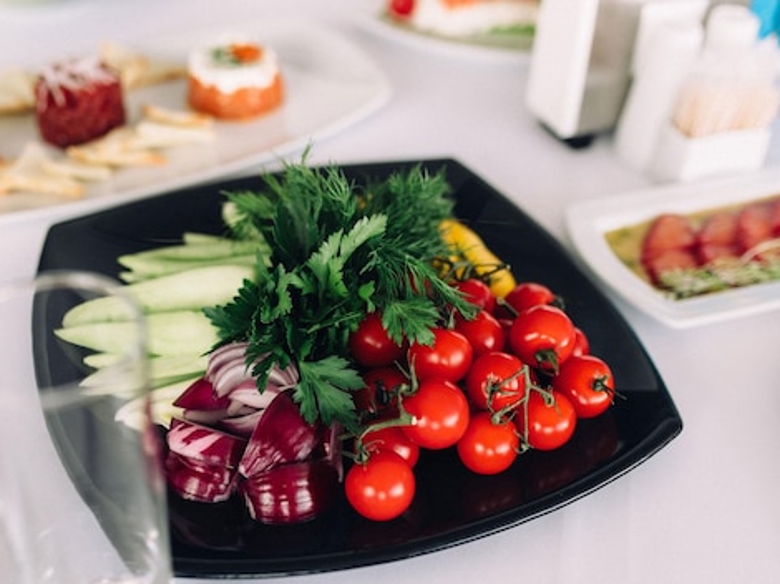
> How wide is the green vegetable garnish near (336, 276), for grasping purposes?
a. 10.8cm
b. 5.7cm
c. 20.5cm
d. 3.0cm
a
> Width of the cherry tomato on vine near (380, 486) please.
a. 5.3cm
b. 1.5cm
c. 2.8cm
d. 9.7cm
c
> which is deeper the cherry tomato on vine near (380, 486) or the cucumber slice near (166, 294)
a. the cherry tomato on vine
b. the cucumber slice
b
